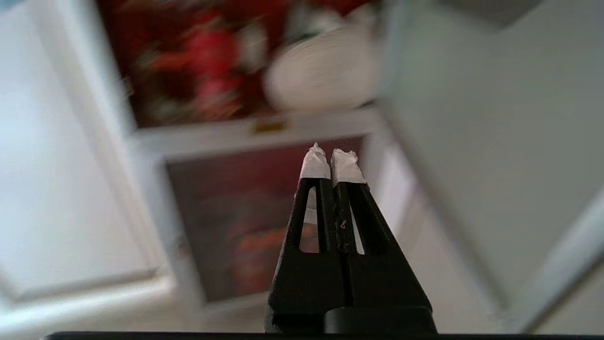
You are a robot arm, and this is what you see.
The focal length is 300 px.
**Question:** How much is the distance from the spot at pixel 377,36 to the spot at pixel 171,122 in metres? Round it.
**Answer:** 0.53 m

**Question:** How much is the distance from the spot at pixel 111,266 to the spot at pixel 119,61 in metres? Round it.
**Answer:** 0.89 m

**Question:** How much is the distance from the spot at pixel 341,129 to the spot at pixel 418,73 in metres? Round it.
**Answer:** 0.24 m

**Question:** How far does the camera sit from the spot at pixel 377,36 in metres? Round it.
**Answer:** 0.72 m

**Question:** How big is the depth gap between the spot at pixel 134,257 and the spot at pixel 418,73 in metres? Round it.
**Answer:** 0.54 m

